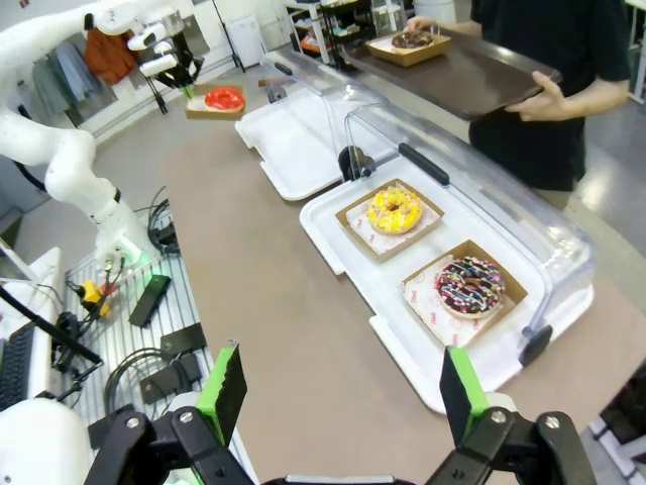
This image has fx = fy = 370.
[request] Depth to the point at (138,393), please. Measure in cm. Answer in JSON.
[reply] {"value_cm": 69.3}
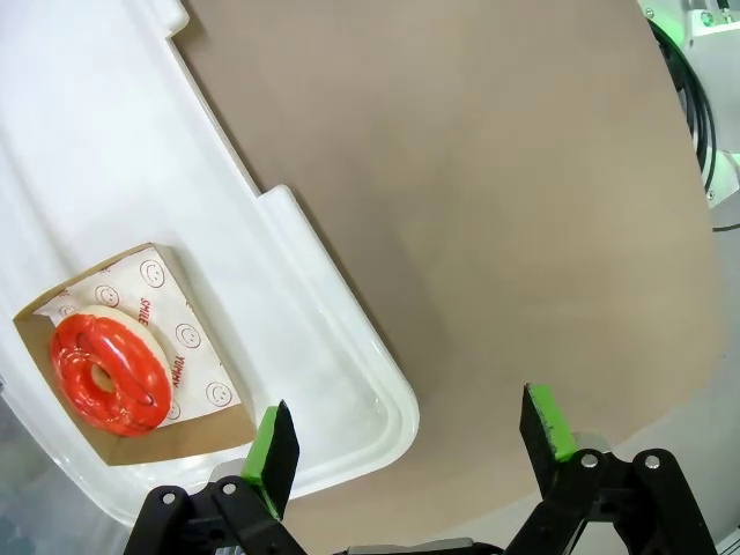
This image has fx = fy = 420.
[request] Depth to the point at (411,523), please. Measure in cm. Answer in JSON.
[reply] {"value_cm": 31.5}
